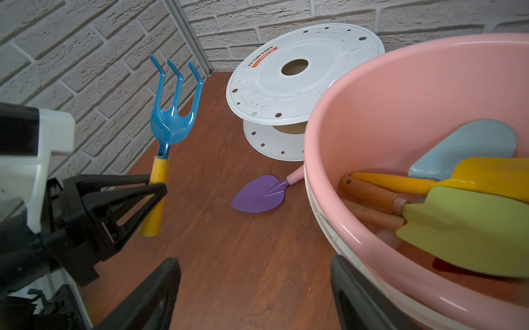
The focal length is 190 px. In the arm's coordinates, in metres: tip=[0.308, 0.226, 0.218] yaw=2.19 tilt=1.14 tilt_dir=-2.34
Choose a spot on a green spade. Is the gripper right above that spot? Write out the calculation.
Green spade: pixel (464, 228)
Going straight down, the gripper lands at: (311, 294)
Offset right in the picture ~ 0.150 m
Offset up in the picture ~ 0.039 m
Picture right, in the arm's axes = (cos(yaw), sin(yaw)) = (cos(2.19), sin(2.19)) = (-0.580, 0.814)
Picture up, in the arm's axes = (-sin(yaw), cos(yaw)) = (-0.814, -0.580)
Move = offset right * picture right + offset up * picture up = 0.150 * (-0.580, 0.814) + 0.039 * (-0.814, -0.580) = (-0.119, 0.099) m
New position = tip + move = (0.308, 0.226) + (-0.119, 0.099) = (0.189, 0.325) m
Distance to move = sqrt((-0.119)**2 + 0.099**2) = 0.155 m
Lined up (within 0.02 m)? 0.155 >= 0.02, so no
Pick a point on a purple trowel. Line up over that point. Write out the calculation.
Purple trowel: pixel (257, 194)
Going straight down, the gripper lands at: (311, 294)
Offset right in the picture ~ -0.074 m
Offset up in the picture ~ 0.150 m
Picture right, in the arm's axes = (cos(yaw), sin(yaw)) = (cos(2.19), sin(2.19)) = (-0.580, 0.814)
Picture up, in the arm's axes = (-sin(yaw), cos(yaw)) = (-0.814, -0.580)
Move = offset right * picture right + offset up * picture up = -0.074 * (-0.580, 0.814) + 0.150 * (-0.814, -0.580) = (-0.079, -0.147) m
New position = tip + move = (0.308, 0.226) + (-0.079, -0.147) = (0.229, 0.079) m
Distance to move = sqrt((-0.079)**2 + (-0.147)**2) = 0.167 m
Lined up to begin with (within 0.02 m)? 0.167 >= 0.02, so no
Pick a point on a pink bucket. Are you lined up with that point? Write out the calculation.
Pink bucket: pixel (372, 114)
Going straight down, the gripper lands at: (311, 294)
Offset right in the picture ~ 0.115 m
Offset up in the picture ~ 0.161 m
Picture right, in the arm's axes = (cos(yaw), sin(yaw)) = (cos(2.19), sin(2.19)) = (-0.580, 0.814)
Picture up, in the arm's axes = (-sin(yaw), cos(yaw)) = (-0.814, -0.580)
Move = offset right * picture right + offset up * picture up = 0.115 * (-0.580, 0.814) + 0.161 * (-0.814, -0.580) = (-0.198, 0.000) m
New position = tip + move = (0.308, 0.226) + (-0.198, 0.000) = (0.110, 0.226) m
Distance to move = sqrt((-0.198)**2 + 0.000**2) = 0.198 m
Lined up (within 0.02 m)? 0.198 >= 0.02, so no
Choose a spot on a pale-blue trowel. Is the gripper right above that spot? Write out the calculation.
Pale-blue trowel: pixel (469, 145)
Going straight down, the gripper lands at: (311, 294)
Offset right in the picture ~ 0.196 m
Offset up in the picture ~ 0.117 m
Picture right, in the arm's axes = (cos(yaw), sin(yaw)) = (cos(2.19), sin(2.19)) = (-0.580, 0.814)
Picture up, in the arm's axes = (-sin(yaw), cos(yaw)) = (-0.814, -0.580)
Move = offset right * picture right + offset up * picture up = 0.196 * (-0.580, 0.814) + 0.117 * (-0.814, -0.580) = (-0.209, 0.092) m
New position = tip + move = (0.308, 0.226) + (-0.209, 0.092) = (0.099, 0.318) m
Distance to move = sqrt((-0.209)**2 + 0.092**2) = 0.228 m
Lined up (within 0.02 m)? 0.228 >= 0.02, so no
